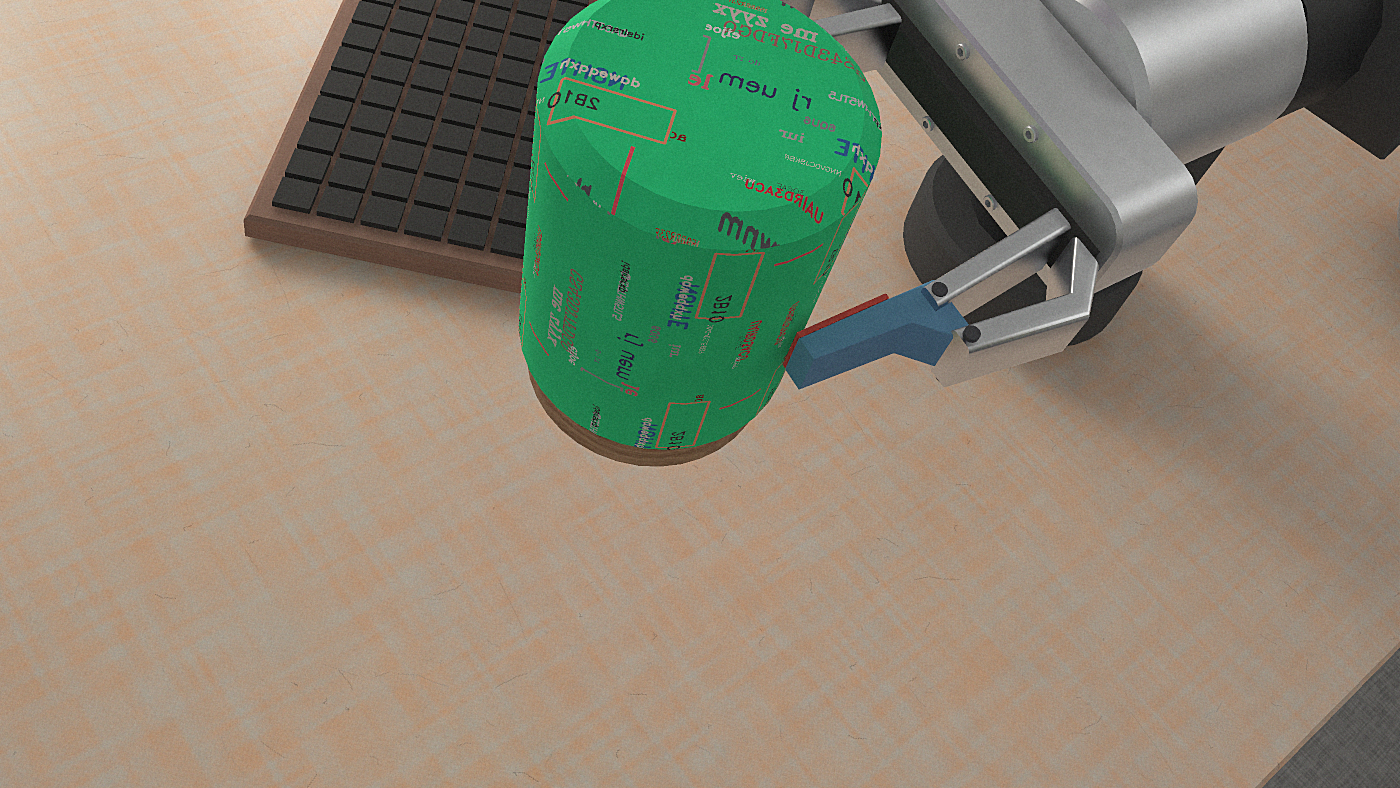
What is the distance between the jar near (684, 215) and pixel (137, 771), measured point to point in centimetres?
Approximately 27.5 cm
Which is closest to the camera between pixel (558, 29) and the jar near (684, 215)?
The jar near (684, 215)
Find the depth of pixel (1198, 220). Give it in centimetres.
Approximately 70.1 cm
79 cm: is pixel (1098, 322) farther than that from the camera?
No
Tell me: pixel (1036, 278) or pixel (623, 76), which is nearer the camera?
Pixel (623, 76)
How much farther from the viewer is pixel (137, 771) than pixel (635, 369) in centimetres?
Approximately 8.5 cm
